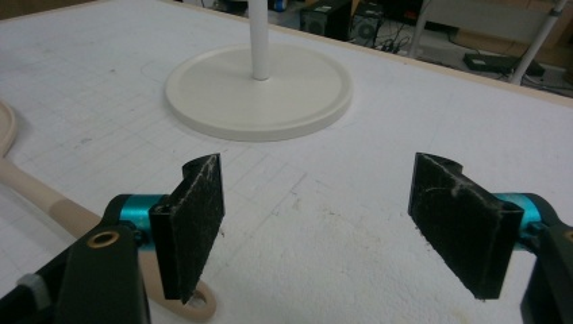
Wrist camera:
<question>Work out how far the surface at <325, 146> is from the surface at <511, 130>.
A) 4.1 in
B) 7.5 in</question>
<answer>B</answer>
<question>How far into the scene is the surface at <325, 146>, counting from the camera?
A) 10.3 in
B) 6.7 in</question>
<answer>A</answer>
<question>need distance the surface at <352, 281> to the surface at <481, 257>
A) 8.8 in
B) 4.4 in</question>
<answer>B</answer>
<question>Estimate depth: the surface at <511, 130>.
A) 11.3 in
B) 1.1 in
C) 2.4 in
D) 5.2 in</question>
<answer>A</answer>
<question>What's the z-distance of the surface at <106, 22> from the camera?
A) 37.1 in
B) 19.8 in
C) 69.3 in
D) 10.6 in</question>
<answer>B</answer>
